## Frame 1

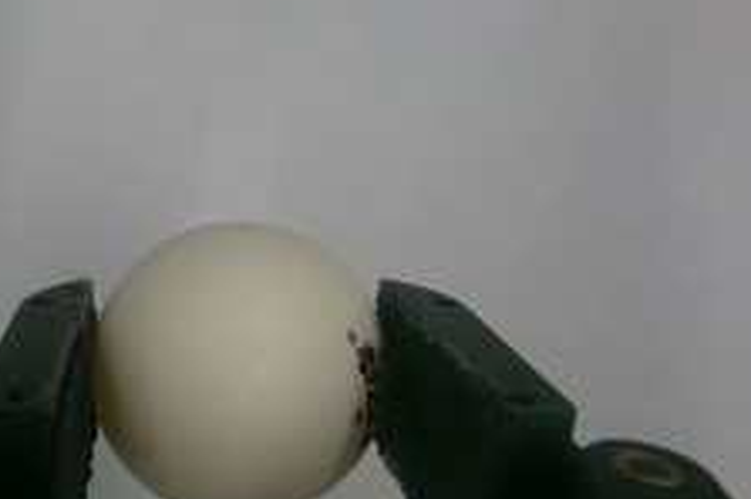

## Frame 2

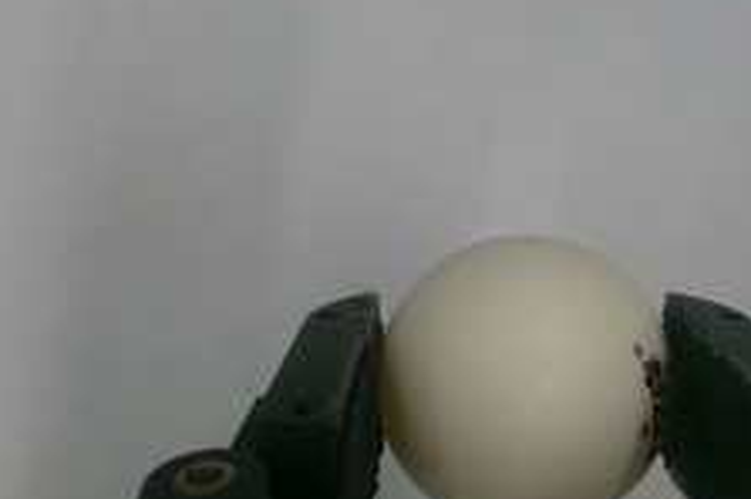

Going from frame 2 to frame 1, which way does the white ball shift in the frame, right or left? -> Left.
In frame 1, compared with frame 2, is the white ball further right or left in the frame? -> Left.
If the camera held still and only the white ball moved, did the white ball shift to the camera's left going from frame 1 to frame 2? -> No.
